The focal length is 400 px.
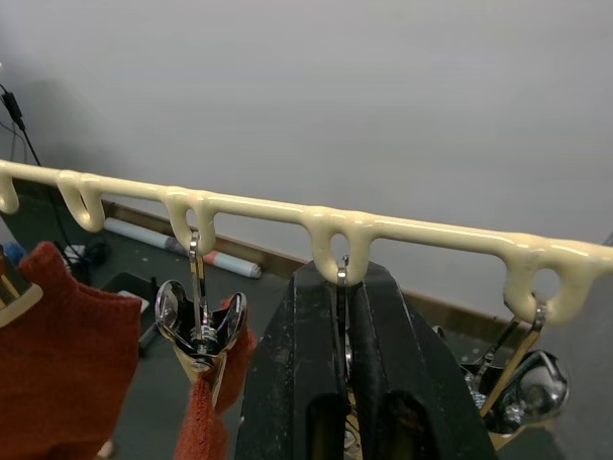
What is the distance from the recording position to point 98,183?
0.11m

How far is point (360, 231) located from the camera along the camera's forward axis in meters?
0.08

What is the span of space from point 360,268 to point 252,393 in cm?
3.4

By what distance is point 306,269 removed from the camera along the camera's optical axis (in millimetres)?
91

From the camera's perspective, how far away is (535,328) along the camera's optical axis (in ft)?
0.29

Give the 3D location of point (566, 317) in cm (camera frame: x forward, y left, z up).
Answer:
(8.4, -5.5, -1.9)

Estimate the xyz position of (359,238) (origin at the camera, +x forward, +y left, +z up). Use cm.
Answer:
(8.3, -1.1, -0.2)

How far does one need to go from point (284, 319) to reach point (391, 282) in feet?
0.08

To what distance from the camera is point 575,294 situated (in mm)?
81

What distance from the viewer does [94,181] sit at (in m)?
0.11

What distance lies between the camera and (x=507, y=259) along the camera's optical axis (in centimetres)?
8.0

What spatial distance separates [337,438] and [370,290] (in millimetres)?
29

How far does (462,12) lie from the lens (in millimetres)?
651

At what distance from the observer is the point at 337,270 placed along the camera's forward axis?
3.33 inches

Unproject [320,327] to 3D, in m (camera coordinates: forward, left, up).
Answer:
(0.071, -0.003, -0.017)
